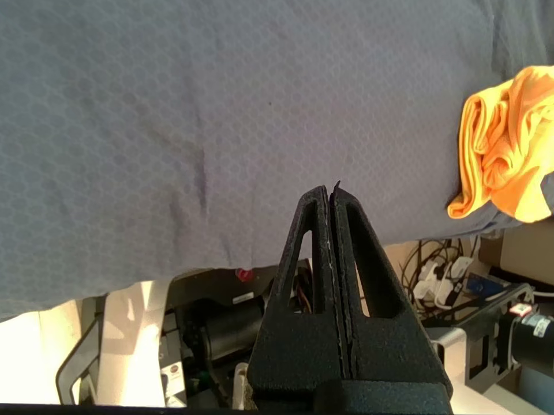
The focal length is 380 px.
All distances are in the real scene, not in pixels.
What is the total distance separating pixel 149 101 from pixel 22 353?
2.256 feet

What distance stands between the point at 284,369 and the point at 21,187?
0.169m

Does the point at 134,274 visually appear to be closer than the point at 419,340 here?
No

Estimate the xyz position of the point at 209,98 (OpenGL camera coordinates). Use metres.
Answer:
(-0.039, 0.063, -0.218)

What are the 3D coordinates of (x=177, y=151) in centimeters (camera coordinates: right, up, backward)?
(-5.7, 3.2, -21.8)

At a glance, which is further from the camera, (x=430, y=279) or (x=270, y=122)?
(x=430, y=279)

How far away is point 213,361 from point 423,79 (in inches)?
23.34

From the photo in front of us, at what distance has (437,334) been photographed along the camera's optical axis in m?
0.480

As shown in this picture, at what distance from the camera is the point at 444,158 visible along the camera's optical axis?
357 mm

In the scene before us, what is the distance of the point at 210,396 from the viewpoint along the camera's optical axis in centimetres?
69.9

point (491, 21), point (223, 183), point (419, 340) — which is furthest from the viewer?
point (491, 21)

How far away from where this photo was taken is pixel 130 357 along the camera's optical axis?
0.557 metres

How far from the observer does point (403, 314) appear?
82 millimetres

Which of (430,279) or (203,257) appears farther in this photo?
(430,279)

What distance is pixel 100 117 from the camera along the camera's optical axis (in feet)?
0.618

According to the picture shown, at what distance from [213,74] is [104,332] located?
47.1cm

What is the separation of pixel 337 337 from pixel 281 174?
0.199m

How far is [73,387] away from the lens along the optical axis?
0.552 m

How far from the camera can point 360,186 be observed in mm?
318

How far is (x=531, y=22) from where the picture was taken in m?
0.377

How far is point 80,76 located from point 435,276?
1.243 m

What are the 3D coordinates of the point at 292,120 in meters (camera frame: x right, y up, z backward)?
(0.011, 0.060, -0.258)

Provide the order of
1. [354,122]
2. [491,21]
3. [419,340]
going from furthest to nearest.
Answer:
[491,21], [354,122], [419,340]
